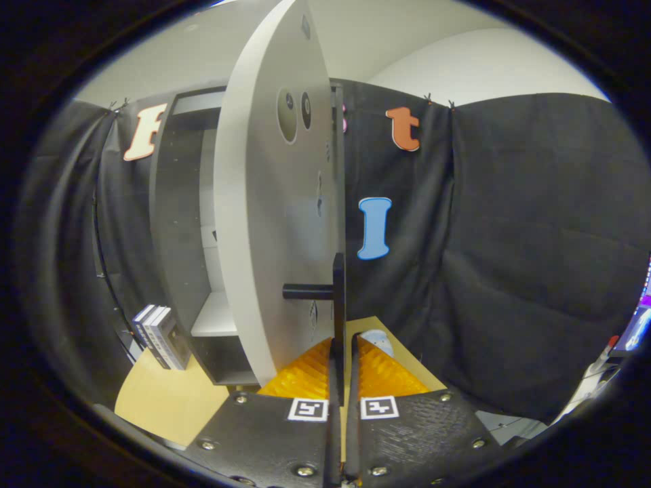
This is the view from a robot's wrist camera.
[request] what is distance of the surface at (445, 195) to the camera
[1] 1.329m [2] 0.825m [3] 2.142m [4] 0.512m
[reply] [2]
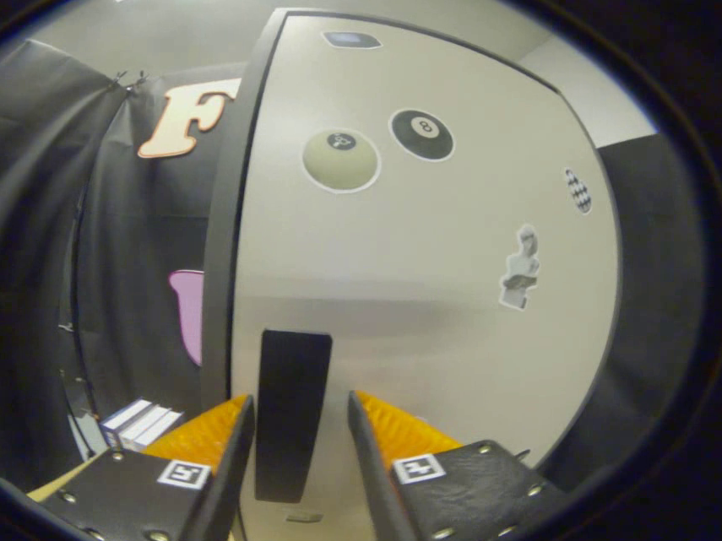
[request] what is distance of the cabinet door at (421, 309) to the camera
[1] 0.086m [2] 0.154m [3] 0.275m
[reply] [2]
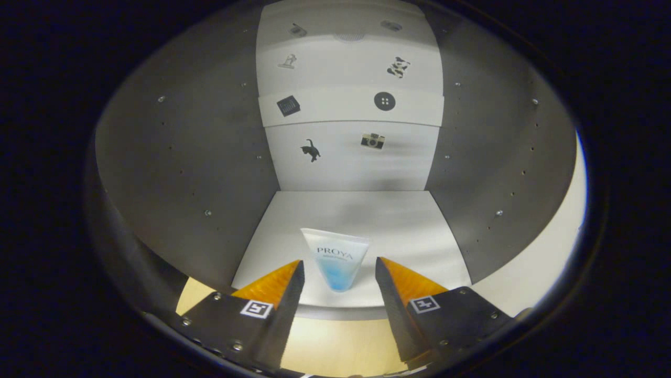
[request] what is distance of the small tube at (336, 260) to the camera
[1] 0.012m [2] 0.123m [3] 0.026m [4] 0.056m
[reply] [2]
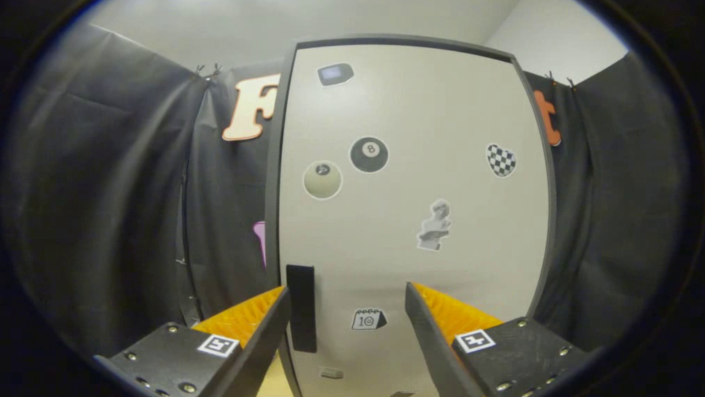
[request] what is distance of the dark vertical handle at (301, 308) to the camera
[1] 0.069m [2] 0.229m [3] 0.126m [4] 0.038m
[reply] [2]
